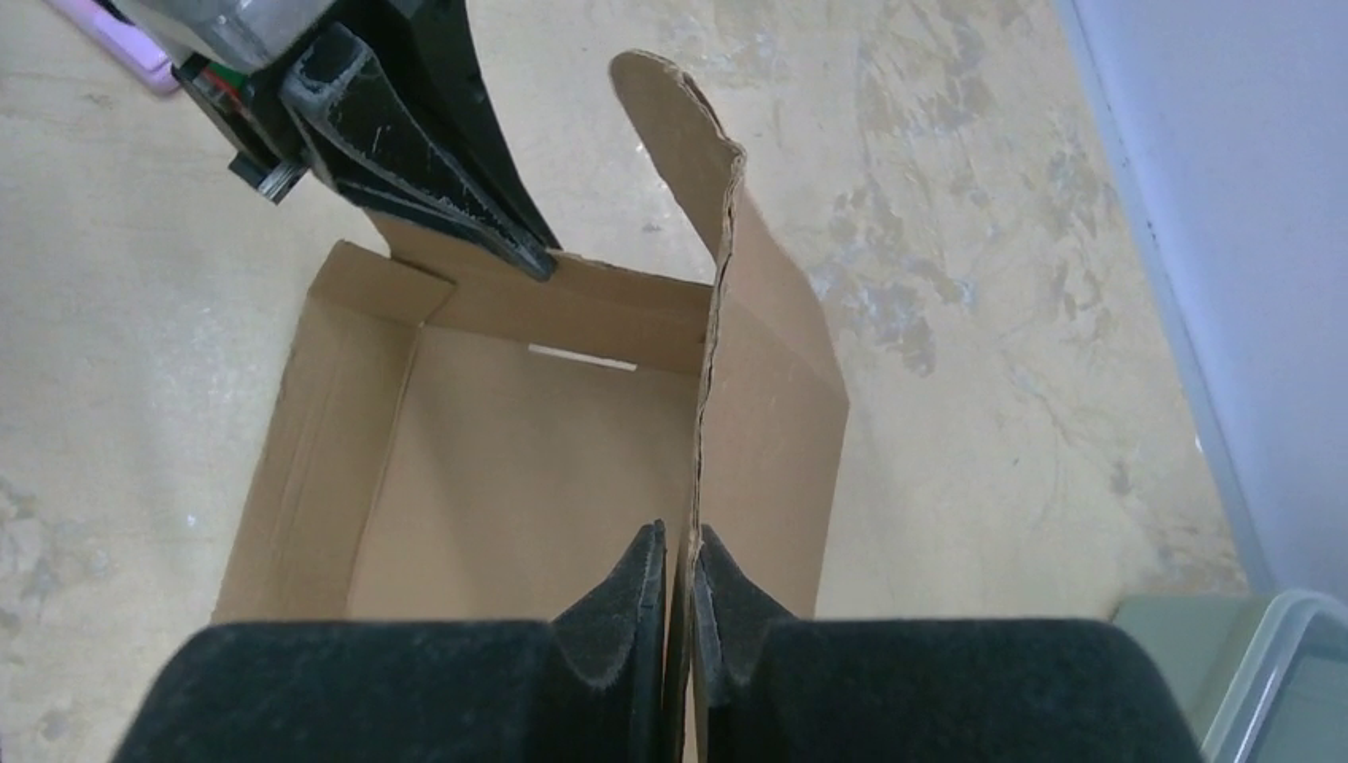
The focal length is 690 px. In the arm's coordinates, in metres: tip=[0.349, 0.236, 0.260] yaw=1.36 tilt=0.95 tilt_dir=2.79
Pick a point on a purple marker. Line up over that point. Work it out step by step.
Purple marker: at (124, 40)
Where the gripper would land: (596, 489)
Error right in the image ≈ -0.255 m
Error up in the image ≈ 0.238 m
Image right, in the arm's axes = (cos(yaw), sin(yaw)) = (cos(1.36), sin(1.36)) = (0.209, 0.978)
Image up, in the arm's axes = (-sin(yaw), cos(yaw)) = (-0.978, 0.209)
Move = error right × image right + error up × image up = -0.255 × (0.209, 0.978) + 0.238 × (-0.978, 0.209) = (-0.286, -0.200) m
Goal = tip + move = (0.349, 0.236) + (-0.286, -0.200) = (0.063, 0.036) m
Distance to move = √((-0.286)² + (-0.200)²) = 0.349 m
Lined up already (within 0.02 m)? 0.349 ≥ 0.02, so no
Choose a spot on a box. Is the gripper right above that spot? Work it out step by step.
Box: at (474, 460)
Where the gripper would land: (596, 489)
Error right in the image ≈ -0.067 m
Error up in the image ≈ 0.016 m
Image right, in the arm's axes = (cos(yaw), sin(yaw)) = (cos(1.36), sin(1.36)) = (0.209, 0.978)
Image up, in the arm's axes = (-sin(yaw), cos(yaw)) = (-0.978, 0.209)
Move = error right × image right + error up × image up = -0.067 × (0.209, 0.978) + 0.016 × (-0.978, 0.209) = (-0.030, -0.062) m
Goal = tip + move = (0.349, 0.236) + (-0.030, -0.062) = (0.319, 0.174) m
Distance to move = √((-0.030)² + (-0.062)²) = 0.069 m
Lined up (within 0.02 m)? 0.069 ≥ 0.02, so no
